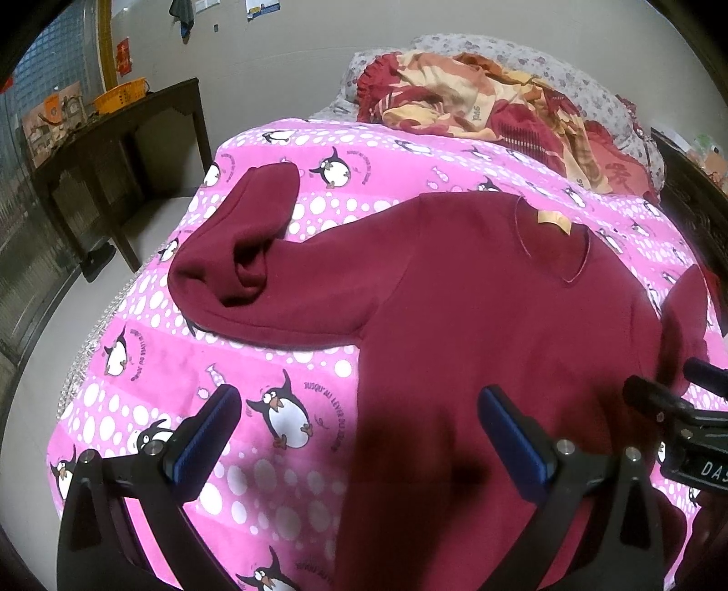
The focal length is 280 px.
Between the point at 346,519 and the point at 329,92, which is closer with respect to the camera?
the point at 346,519

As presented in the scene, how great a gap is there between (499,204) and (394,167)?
13.0 cm

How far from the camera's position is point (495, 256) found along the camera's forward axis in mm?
254

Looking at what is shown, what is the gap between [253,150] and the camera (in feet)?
1.077

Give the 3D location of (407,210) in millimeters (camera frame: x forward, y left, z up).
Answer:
(284, -51, 101)

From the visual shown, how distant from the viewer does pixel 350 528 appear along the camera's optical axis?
130 millimetres

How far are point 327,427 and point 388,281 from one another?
5.21 inches

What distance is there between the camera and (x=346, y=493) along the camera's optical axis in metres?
0.155

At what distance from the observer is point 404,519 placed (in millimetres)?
130

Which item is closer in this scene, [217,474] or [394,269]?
[217,474]

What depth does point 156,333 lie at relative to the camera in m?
0.216

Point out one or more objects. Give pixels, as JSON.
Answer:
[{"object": "dark wooden table", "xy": [114, 132]}]

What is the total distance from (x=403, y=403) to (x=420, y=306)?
8.3cm

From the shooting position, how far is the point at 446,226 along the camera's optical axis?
278mm

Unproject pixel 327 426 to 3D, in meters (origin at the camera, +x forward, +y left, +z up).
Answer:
(0.186, 0.023, -0.087)

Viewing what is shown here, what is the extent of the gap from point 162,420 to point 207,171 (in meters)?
1.775

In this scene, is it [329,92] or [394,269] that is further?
[329,92]

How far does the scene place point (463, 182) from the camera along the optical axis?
294 millimetres
